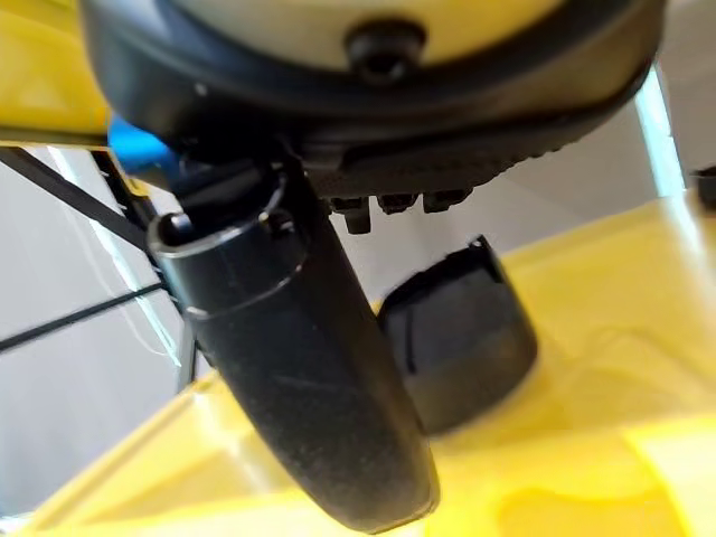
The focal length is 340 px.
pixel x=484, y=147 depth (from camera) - 6.0 centimetres
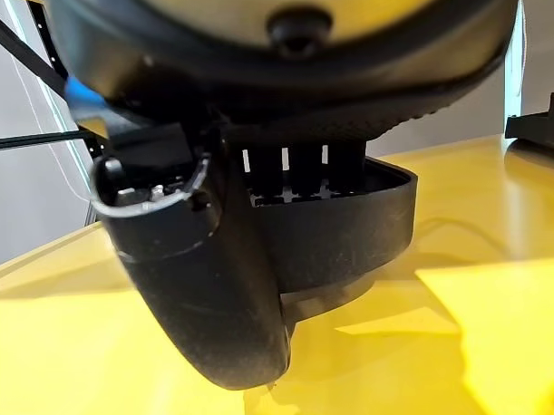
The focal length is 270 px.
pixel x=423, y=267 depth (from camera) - 13.8 centimetres
